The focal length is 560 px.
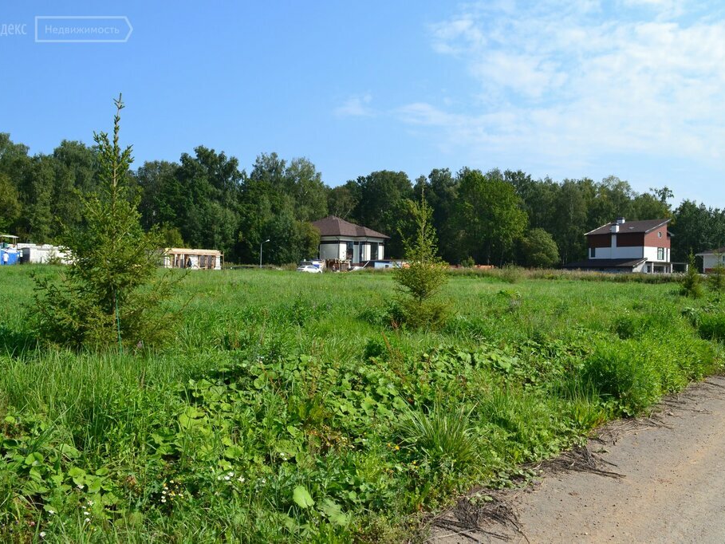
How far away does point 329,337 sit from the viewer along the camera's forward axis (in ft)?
31.0

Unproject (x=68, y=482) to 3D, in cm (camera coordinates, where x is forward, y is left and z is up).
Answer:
(416, 213, -153)

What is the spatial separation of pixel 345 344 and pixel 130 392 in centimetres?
388

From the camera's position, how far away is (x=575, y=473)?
5.48 m

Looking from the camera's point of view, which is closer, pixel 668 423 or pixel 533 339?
pixel 668 423

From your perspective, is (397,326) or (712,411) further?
(397,326)

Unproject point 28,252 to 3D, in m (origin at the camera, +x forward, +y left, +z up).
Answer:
(58.96, 34.30, 2.00)

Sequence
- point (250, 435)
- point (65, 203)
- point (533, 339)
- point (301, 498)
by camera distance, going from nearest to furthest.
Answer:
1. point (301, 498)
2. point (250, 435)
3. point (533, 339)
4. point (65, 203)

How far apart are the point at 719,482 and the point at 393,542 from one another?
332cm

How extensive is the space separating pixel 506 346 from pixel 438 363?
78.8 inches

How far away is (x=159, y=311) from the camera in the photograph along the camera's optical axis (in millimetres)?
8315

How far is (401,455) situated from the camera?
206 inches

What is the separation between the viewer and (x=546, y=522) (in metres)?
4.46

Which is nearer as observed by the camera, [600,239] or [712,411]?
[712,411]

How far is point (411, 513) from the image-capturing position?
4.52 metres

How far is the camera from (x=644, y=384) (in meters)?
7.86

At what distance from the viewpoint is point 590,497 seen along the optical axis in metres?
4.94

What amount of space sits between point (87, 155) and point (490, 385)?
82.3m

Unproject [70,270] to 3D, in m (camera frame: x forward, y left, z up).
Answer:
(7.45, 3.79, 0.01)

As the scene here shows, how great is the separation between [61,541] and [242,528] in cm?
110

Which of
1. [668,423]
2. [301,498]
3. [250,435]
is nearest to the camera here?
[301,498]

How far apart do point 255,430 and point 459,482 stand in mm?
1883

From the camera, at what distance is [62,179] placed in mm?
70946
